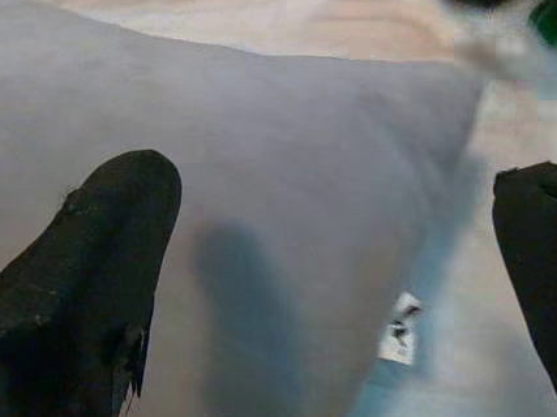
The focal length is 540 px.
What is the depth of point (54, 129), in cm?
16.1
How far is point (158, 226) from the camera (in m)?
0.092
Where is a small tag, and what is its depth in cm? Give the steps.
Position in the image: (398, 344)
Endpoints: (394, 362), (411, 295)
Apparent size = sqrt((411 - 394)^2 + (362 - 295)^2) = 69 px
True size ≈ 2.4 cm
Distance = focal length * true size / apparent size = 540 * 2.4 / 69 = 18.8 cm
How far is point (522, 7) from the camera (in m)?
0.286
